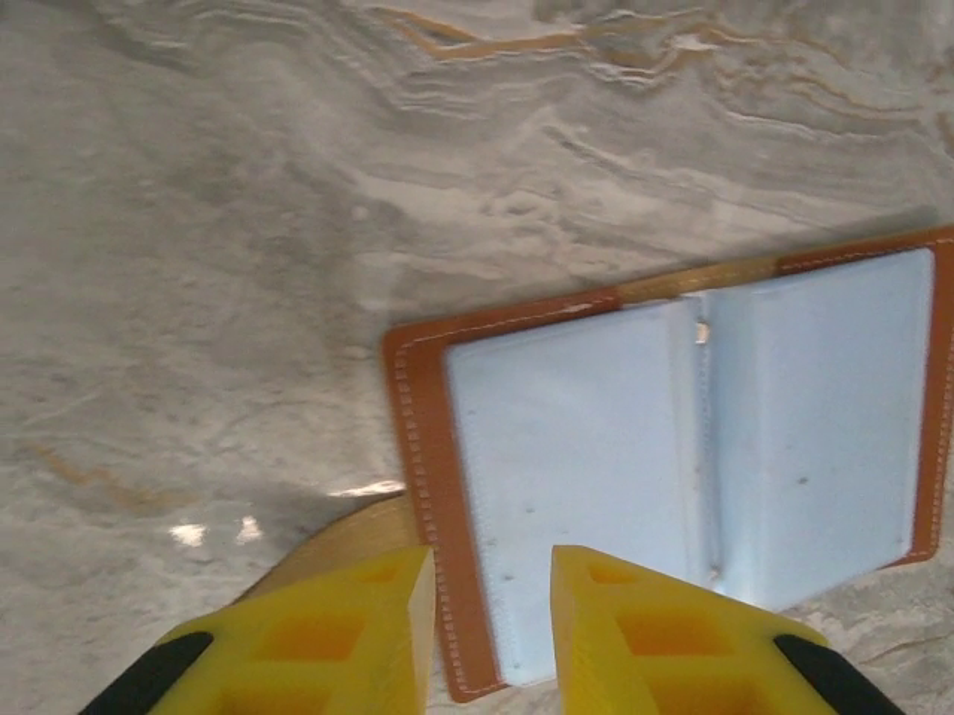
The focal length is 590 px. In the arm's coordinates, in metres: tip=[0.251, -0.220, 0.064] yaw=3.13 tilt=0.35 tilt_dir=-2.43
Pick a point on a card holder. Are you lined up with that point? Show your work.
Card holder: pixel (701, 539)
Going straight down, the gripper lands at: (439, 466)
Offset right in the image ≈ 0.070 m
Offset up in the image ≈ -0.028 m
Image right, in the arm's axes = (cos(yaw), sin(yaw)) = (cos(3.13), sin(3.13)) = (-1.000, 0.012)
Image up, in the arm's axes = (-sin(yaw), cos(yaw)) = (-0.012, -1.000)
Move = offset right · image right + offset up · image up = 0.070 · (-1.000, 0.012) + (-0.028) · (-0.012, -1.000) = (-0.070, 0.029) m
Goal = tip + move = (0.251, -0.220) + (-0.070, 0.029) = (0.181, -0.191) m
Length of the move = √((-0.070)² + 0.029²) = 0.076 m
Lined up (within 0.02 m)? 0.076 ≥ 0.02, so no
